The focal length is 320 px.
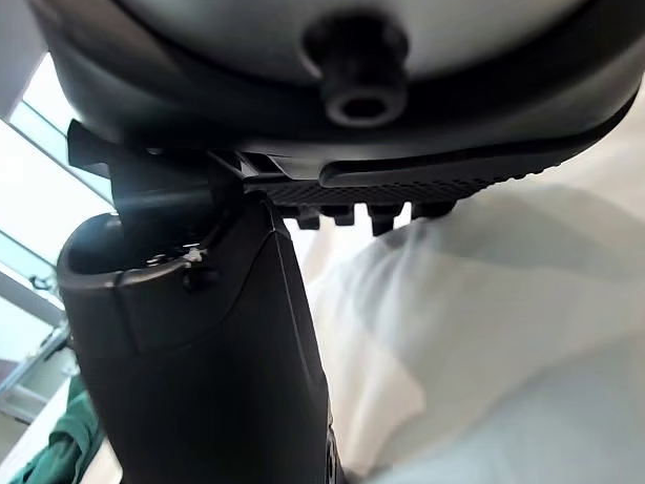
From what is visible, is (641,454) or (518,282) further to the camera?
(518,282)

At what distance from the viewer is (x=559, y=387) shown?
10.3cm

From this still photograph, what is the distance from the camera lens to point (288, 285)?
7.1cm

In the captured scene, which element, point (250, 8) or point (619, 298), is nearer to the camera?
point (250, 8)

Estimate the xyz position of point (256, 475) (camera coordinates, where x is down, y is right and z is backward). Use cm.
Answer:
(4.5, -1.3, -6.1)

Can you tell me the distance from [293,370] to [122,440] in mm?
32

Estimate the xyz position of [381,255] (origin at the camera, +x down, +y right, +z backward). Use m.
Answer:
(0.010, 0.042, -0.220)

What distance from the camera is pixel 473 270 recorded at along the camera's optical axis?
155 millimetres

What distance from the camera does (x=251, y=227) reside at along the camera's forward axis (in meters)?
0.06

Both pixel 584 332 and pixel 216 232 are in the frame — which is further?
pixel 584 332

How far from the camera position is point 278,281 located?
6.7cm

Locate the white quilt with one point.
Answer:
(494,336)

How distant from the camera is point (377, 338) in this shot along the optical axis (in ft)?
0.60

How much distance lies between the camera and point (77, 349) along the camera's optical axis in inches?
2.07

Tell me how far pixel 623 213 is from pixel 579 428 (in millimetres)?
81

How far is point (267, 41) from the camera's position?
1.76 inches

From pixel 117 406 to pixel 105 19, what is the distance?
58 mm

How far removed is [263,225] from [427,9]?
0.04m
